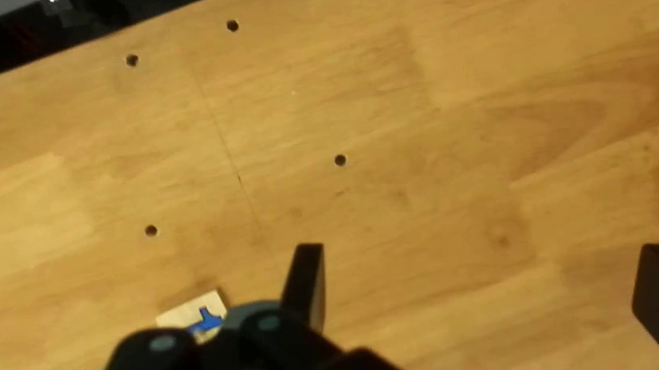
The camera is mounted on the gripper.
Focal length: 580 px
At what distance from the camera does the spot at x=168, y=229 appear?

0.473 m

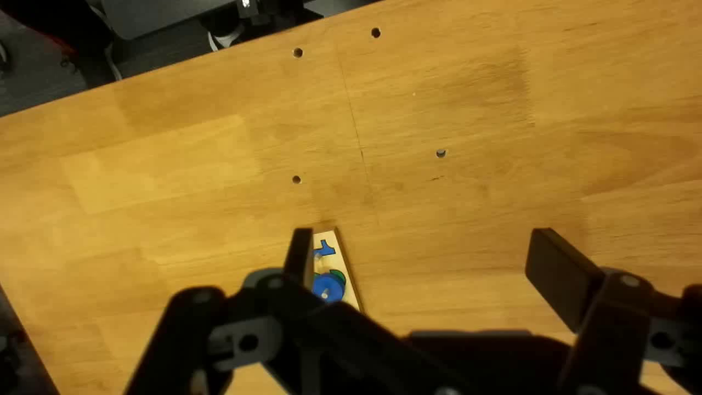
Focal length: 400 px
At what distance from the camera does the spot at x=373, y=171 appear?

0.423 m

